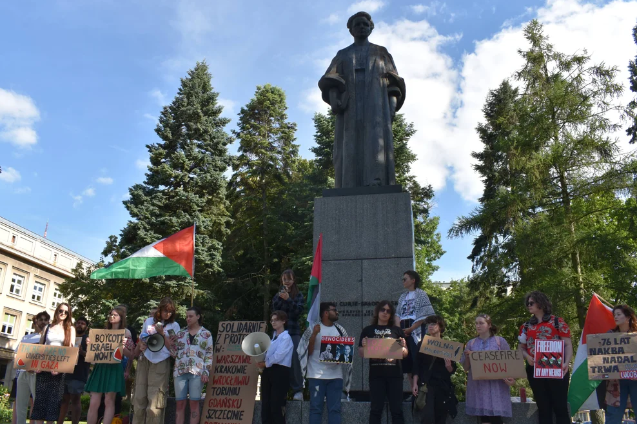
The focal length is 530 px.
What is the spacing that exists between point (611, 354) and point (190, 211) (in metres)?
22.2

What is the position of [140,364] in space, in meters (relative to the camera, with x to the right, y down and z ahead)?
(-2.27, 1.94, 6.74)

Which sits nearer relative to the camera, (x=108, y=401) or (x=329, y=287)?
(x=108, y=401)

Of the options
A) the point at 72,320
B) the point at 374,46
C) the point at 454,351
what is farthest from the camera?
the point at 374,46

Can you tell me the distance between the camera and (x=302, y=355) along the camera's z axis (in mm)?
6406

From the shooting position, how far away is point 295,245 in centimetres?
2652

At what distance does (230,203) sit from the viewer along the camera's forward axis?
102 ft

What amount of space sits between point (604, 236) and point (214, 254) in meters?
16.7

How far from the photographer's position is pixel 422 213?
99.7 ft

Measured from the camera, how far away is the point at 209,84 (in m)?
30.6

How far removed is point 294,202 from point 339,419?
22.0 meters

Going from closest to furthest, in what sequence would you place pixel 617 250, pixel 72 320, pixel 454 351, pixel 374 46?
pixel 454 351
pixel 72 320
pixel 374 46
pixel 617 250

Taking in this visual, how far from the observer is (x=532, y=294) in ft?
20.4

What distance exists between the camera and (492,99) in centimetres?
3298

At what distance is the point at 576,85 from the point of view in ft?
63.5

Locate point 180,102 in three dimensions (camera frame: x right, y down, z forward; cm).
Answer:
(-752, -600, 2890)

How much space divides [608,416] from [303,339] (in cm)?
368

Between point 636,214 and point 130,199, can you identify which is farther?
point 130,199

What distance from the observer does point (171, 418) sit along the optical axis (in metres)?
6.94

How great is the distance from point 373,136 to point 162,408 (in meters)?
5.84

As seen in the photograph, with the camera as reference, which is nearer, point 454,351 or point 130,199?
point 454,351

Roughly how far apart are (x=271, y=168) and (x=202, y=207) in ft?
16.3

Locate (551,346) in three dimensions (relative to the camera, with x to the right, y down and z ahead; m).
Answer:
(2.61, 1.51, 5.95)
